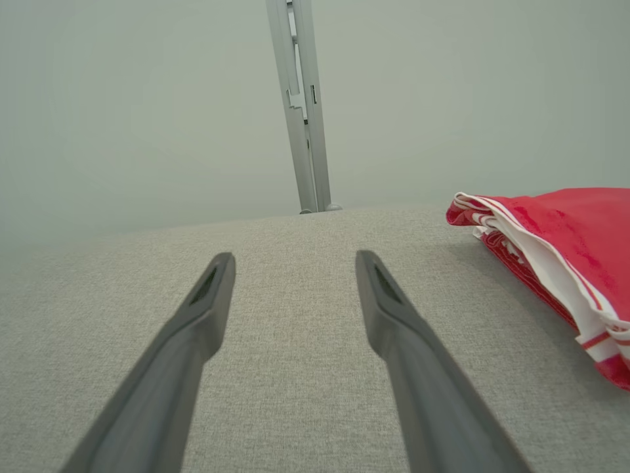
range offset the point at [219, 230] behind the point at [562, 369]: 23.0 cm
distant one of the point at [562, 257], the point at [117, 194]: The point at [117, 194]
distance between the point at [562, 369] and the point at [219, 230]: 38.2 cm
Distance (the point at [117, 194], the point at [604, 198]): 89.4 cm
